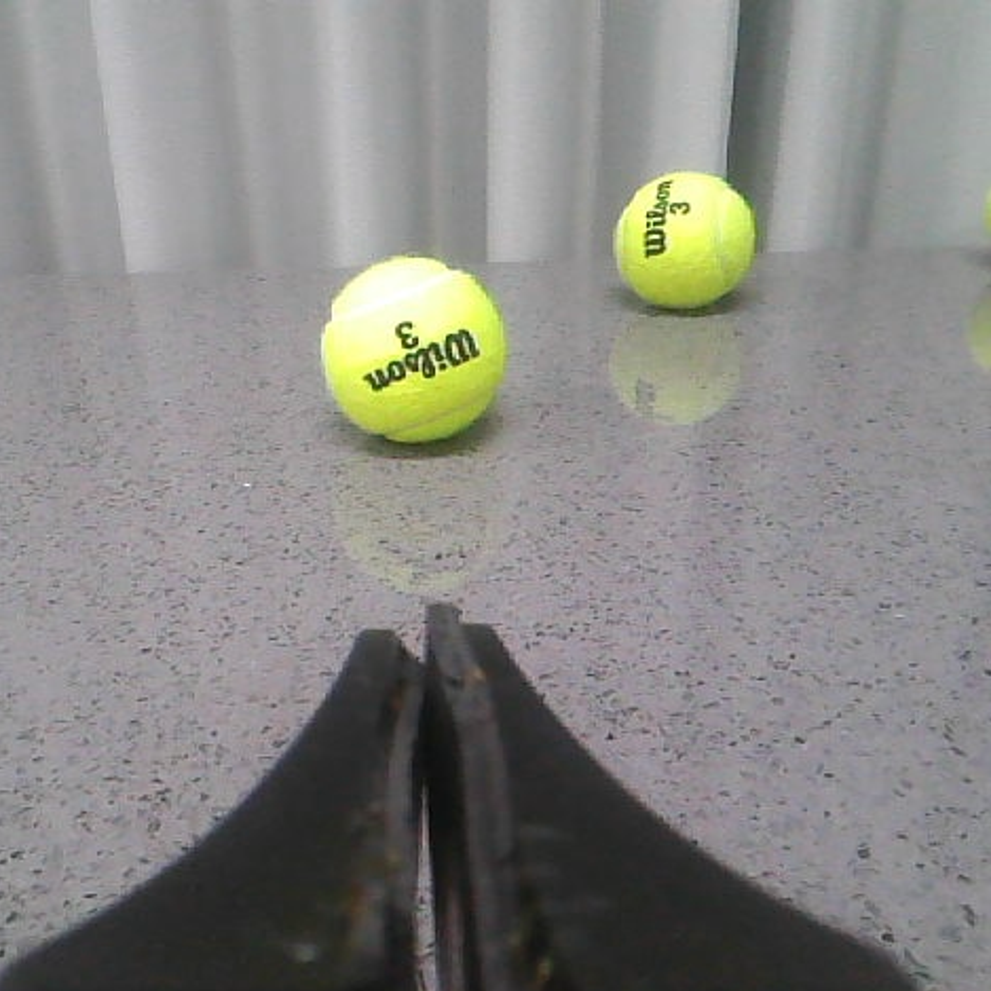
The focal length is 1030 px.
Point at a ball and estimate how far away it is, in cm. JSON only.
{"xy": [687, 227], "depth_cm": 50.0}
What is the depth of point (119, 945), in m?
0.061
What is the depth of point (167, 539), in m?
0.330
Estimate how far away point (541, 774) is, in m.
0.086
